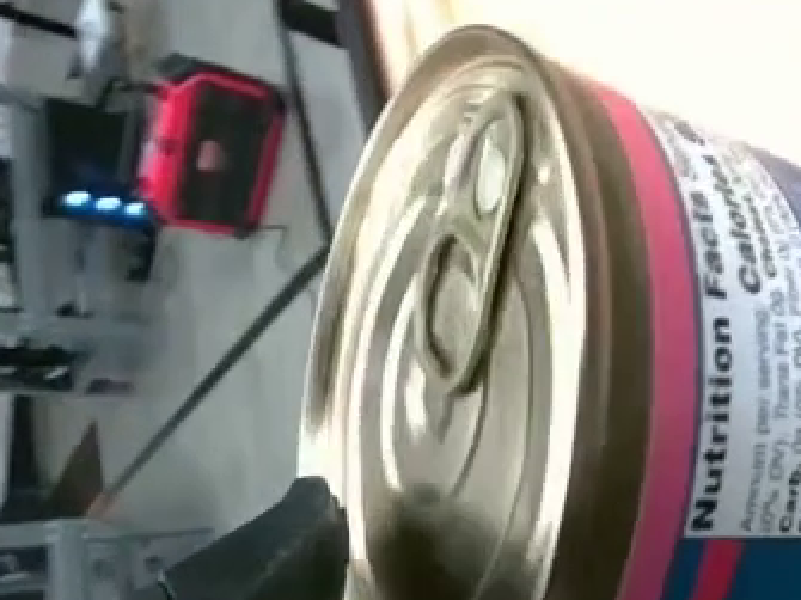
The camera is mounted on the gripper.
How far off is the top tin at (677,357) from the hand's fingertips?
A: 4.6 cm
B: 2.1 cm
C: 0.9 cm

A

